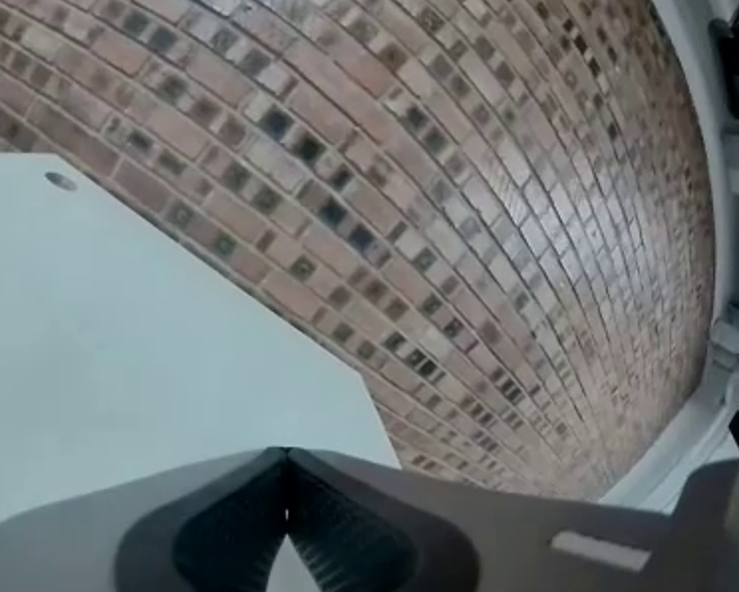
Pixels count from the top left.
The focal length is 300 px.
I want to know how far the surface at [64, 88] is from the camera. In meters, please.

It's 0.281 meters away.

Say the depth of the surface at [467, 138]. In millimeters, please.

Estimated at 572 millimeters.

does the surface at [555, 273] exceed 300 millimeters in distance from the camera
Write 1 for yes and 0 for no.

1

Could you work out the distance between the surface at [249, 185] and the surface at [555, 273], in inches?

That's roughly 30.5 inches.

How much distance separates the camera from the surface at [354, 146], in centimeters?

It's 50.9 centimeters away.

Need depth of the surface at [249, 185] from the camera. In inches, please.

Around 18.6 inches.

